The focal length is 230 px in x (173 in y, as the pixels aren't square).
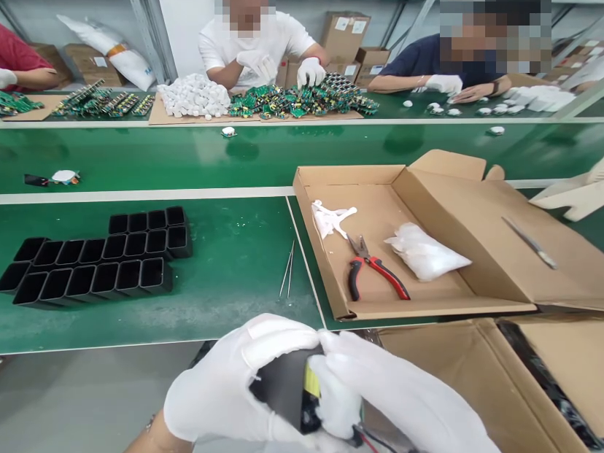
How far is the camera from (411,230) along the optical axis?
1.539 ft

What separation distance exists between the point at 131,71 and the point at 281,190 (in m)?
2.718

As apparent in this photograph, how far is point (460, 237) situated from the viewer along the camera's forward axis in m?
0.493

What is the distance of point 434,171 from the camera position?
1.972 ft

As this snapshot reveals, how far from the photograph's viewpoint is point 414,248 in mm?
440

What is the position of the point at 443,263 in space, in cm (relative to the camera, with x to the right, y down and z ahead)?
(21.8, 7.8, 43.6)

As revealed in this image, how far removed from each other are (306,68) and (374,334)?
3.294 feet

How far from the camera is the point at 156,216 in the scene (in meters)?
0.368

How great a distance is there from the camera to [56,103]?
0.621 metres

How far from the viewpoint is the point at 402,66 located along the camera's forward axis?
3.460 feet

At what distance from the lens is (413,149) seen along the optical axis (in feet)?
4.960

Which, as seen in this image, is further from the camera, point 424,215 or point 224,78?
point 224,78

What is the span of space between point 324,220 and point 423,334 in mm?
283

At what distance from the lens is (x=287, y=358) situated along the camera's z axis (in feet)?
0.568

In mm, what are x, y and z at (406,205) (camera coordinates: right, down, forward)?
(223, -64, 579)

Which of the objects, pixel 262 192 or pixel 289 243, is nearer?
pixel 289 243

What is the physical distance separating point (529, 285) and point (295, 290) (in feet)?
1.094

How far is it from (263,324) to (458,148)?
5.419ft

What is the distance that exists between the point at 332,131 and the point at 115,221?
3.149ft

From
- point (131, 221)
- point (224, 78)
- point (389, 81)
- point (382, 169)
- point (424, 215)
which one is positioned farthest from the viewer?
point (389, 81)

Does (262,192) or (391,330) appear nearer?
(391,330)

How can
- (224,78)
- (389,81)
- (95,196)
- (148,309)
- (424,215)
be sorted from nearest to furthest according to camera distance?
(148,309)
(95,196)
(424,215)
(224,78)
(389,81)

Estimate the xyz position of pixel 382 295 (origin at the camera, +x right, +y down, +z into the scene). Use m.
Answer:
(0.122, 0.146, 0.419)
